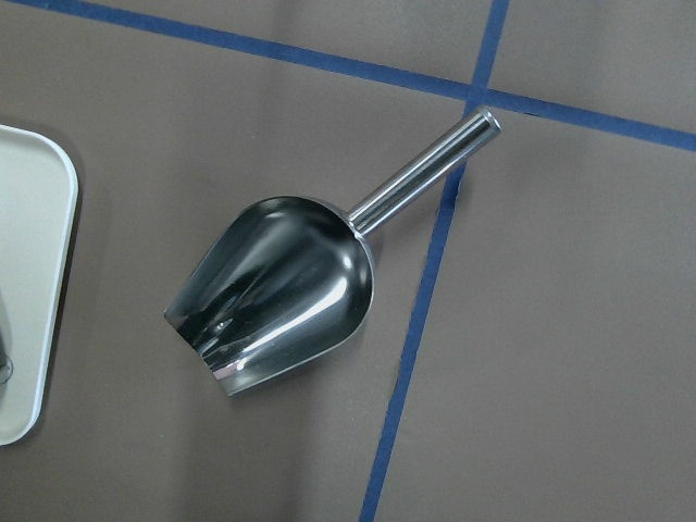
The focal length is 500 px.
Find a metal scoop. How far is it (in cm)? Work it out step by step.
Position in the image: (278, 293)
Edge pixels: (199, 353), (490, 113)
Size in the image = √((490 - 199)² + (353 - 113)²) = 377 px
True size ≈ 23.2 cm
Distance = focal length × true size / size in the image = 500 × 23.2 / 377 = 30.8 cm
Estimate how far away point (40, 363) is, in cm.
34.9
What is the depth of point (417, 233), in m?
0.324
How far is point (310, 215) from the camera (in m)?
0.291
